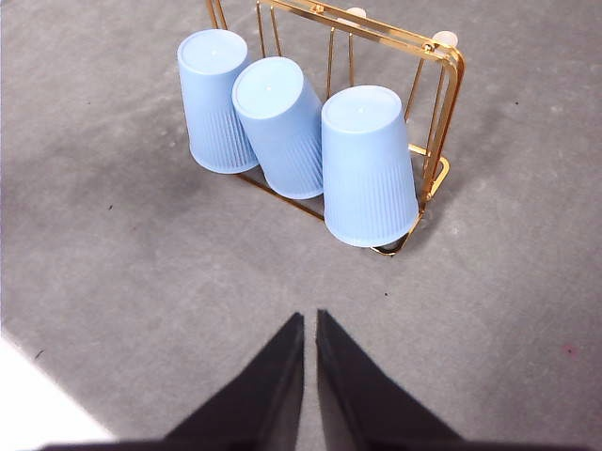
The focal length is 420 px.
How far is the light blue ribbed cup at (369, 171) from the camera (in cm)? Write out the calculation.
Actual span ≈ 12.3 cm
Opposite edges: (366, 85), (372, 245)
Span in pixels = √((372 − 366)² + (245 − 85)²) = 160 px
Depth = focal length × actual span / span in pixels = 420 × 12.3 / 160 = 32.3 cm
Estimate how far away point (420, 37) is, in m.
0.27
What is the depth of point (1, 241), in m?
0.45
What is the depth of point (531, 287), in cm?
36.5
